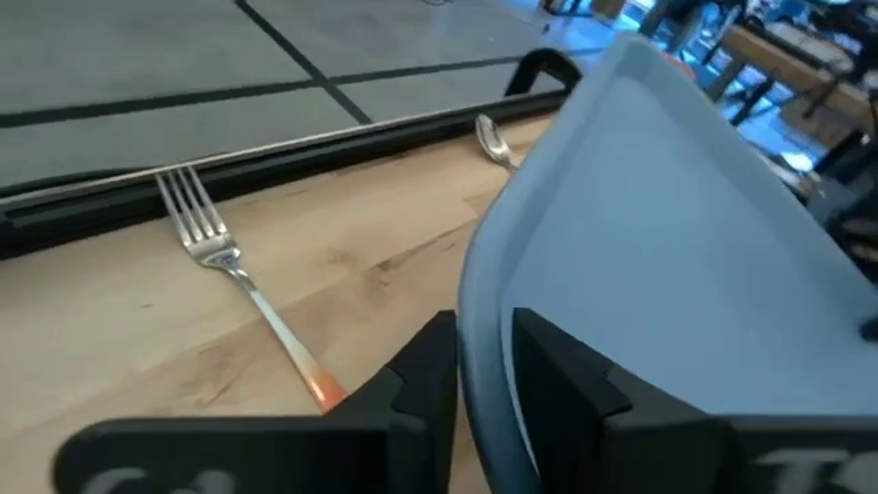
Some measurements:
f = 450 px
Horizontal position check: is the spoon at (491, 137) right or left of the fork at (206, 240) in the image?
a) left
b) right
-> b
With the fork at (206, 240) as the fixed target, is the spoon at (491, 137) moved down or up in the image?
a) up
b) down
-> b
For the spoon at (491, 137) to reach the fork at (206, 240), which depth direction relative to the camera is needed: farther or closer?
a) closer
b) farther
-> a
